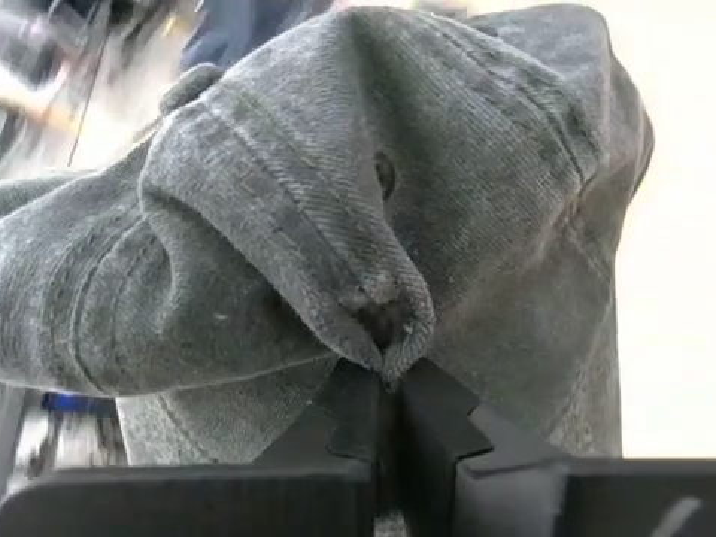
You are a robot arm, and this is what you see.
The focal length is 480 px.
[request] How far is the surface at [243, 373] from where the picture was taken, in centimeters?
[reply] Approximately 10.0 centimeters.
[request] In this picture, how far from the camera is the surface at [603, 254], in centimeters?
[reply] Approximately 12.5 centimeters.
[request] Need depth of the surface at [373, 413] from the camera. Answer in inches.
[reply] Approximately 2.8 inches.
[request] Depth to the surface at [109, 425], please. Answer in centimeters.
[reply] Approximately 245.7 centimeters.
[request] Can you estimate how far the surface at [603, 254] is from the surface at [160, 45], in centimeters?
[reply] Approximately 445.2 centimeters.
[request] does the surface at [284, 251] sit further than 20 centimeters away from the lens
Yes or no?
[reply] No.
